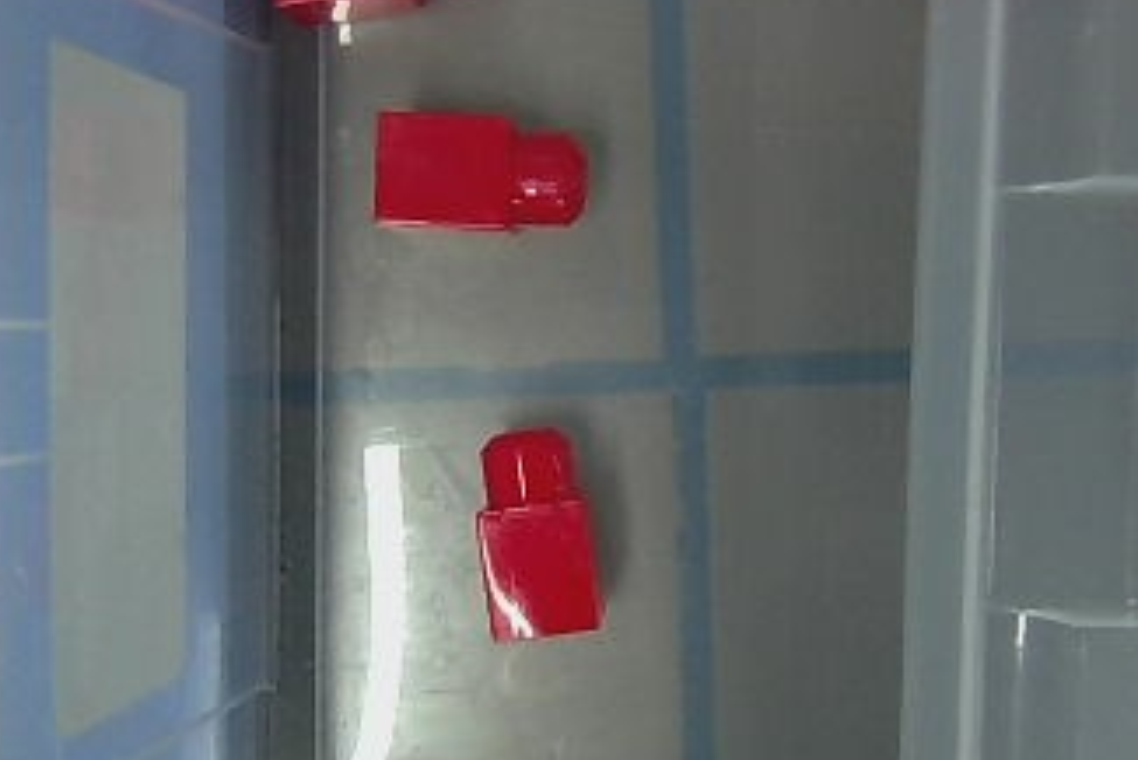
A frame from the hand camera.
how long is the thing, one of the red blocks
Answer:
close to 58 mm
how wide would u say one of the red blocks is
Answer:
Somewhere near 31 mm.
